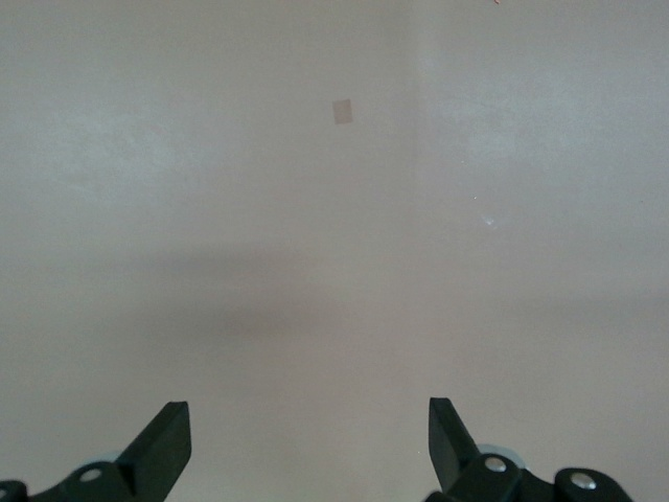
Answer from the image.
Distance of the spot at pixel column 615, row 32 from the lens? Round it. Reply in plain English.
Answer: Approximately 49 cm.
What's the camera depth reading for the spot at pixel column 576, row 252? Round it. Reply in plain English.
Answer: 54 cm.
Farther one, the spot at pixel column 464, row 439 or the spot at pixel column 344, row 261? Reply in plain English.
Answer: That would be the spot at pixel column 344, row 261.
